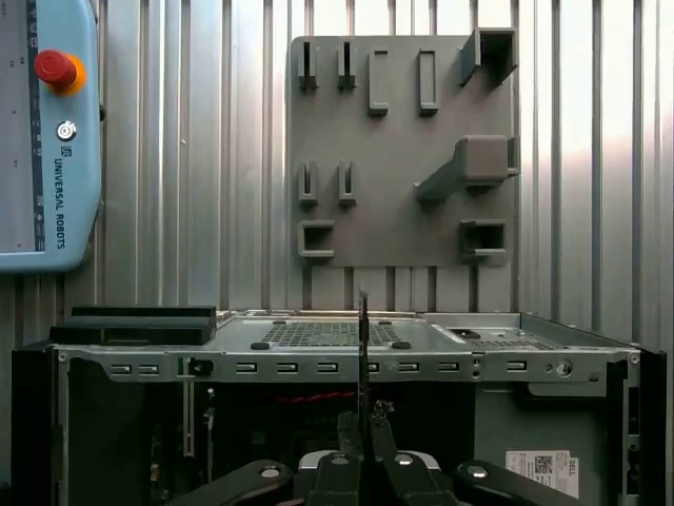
camera-to-teach pendant distance (metres):
0.360
the spot at pixel 524,166 depth estimate (metres):
0.396
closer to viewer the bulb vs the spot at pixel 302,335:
No bulb visible.
